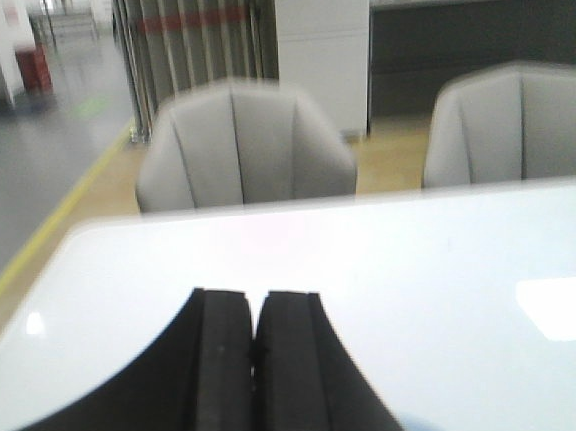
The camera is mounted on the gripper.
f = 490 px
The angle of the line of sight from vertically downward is 63°.
